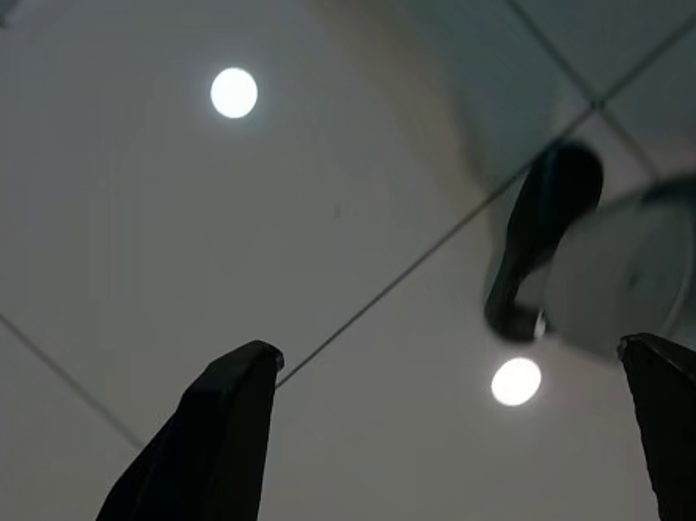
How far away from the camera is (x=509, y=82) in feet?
1.75

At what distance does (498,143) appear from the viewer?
1.786ft

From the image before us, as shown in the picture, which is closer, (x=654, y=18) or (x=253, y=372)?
(x=253, y=372)

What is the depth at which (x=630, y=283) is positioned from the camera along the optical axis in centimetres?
23.9

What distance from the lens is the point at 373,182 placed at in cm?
56.3

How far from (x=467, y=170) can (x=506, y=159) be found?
0.04 metres

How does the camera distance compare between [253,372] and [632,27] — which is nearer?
[253,372]

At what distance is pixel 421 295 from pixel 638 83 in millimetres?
259

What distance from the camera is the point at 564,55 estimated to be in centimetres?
52.2

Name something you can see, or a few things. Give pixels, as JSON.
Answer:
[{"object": "white tile floor", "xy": [117, 214]}]

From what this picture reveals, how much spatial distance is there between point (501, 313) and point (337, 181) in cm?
18.6

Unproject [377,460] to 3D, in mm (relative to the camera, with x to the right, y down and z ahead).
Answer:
(30, 194, 617)

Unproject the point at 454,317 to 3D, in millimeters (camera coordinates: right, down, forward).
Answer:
(99, 53, 587)

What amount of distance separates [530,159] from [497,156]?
0.095 ft

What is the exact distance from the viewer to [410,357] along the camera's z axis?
0.60m

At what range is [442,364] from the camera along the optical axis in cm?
59.5

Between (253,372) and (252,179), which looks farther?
(252,179)

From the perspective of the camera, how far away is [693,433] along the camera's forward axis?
8.4 cm
